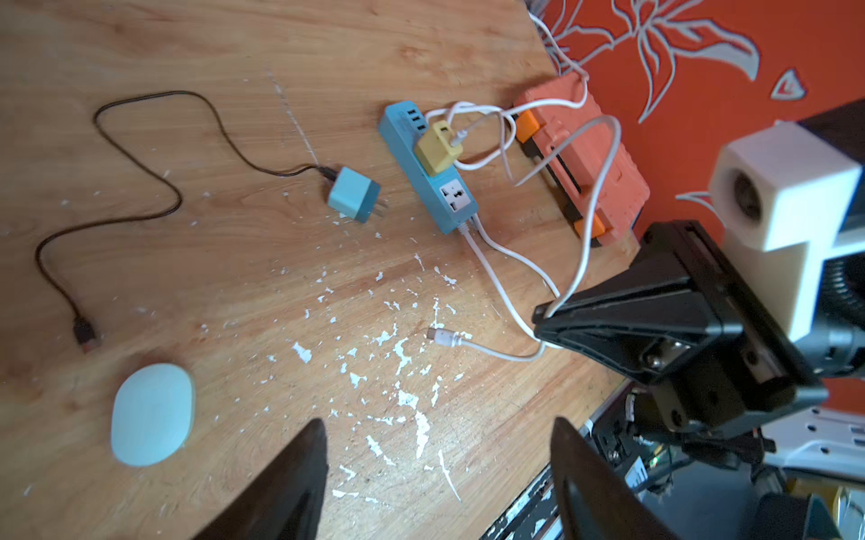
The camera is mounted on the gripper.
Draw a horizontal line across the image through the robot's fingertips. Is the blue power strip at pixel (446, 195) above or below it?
above

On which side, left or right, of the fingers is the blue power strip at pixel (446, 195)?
right

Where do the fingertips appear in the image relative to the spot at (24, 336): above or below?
below

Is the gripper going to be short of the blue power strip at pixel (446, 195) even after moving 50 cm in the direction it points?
no

